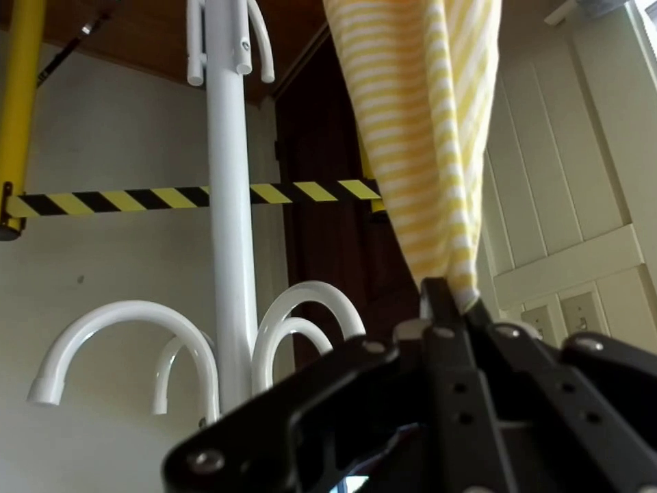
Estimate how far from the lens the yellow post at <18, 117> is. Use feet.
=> 3.9
